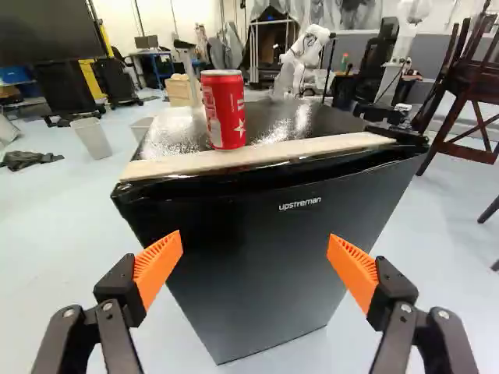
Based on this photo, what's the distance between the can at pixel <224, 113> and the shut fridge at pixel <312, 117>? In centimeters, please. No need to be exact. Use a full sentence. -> The actual distance between the can at pixel <224, 113> and the shut fridge at pixel <312, 117> is close to 27 cm.
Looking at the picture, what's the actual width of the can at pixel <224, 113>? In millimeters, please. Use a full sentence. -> The can at pixel <224, 113> is approximately 54 mm in width.
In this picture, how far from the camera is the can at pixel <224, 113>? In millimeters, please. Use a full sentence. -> From the viewpoint of this photo, the can at pixel <224, 113> is 256 mm away.
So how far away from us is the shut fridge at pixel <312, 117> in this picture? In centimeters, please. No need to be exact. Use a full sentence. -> Seen from the camera, the shut fridge at pixel <312, 117> lies at a depth of 44 cm.
